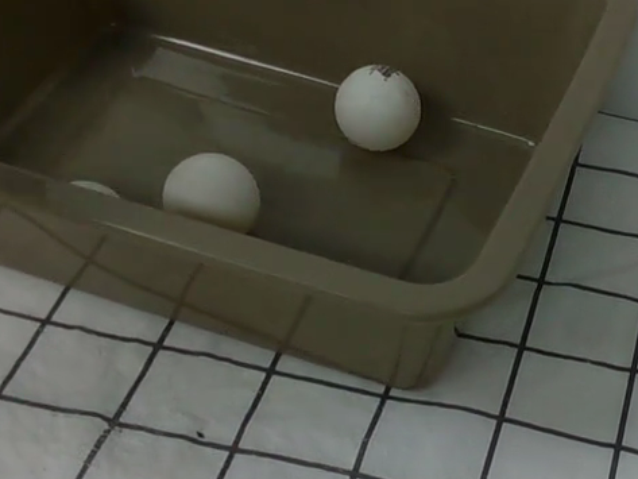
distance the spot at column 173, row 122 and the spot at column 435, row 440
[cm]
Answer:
About 22.6 cm
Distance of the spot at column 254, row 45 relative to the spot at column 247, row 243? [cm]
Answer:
About 23.5 cm
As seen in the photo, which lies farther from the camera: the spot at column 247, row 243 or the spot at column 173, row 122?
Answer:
The spot at column 173, row 122
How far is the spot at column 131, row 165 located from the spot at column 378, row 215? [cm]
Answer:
About 11.8 cm
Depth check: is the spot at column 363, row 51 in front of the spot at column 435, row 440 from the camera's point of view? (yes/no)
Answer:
No
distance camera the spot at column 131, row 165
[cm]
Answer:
About 59.6 cm
